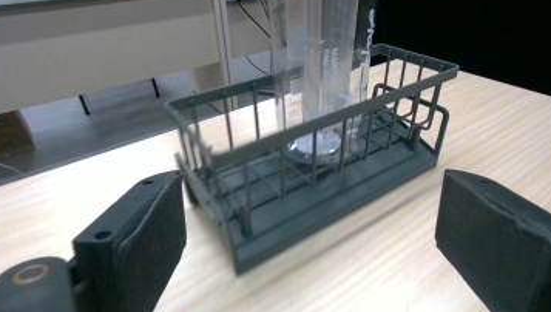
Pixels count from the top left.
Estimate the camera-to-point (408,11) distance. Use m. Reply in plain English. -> Point (408,11) has a depth from the camera of 1.046 meters.
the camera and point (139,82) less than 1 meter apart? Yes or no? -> no
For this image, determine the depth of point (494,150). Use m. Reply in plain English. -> The distance from the camera to point (494,150) is 0.377 meters.
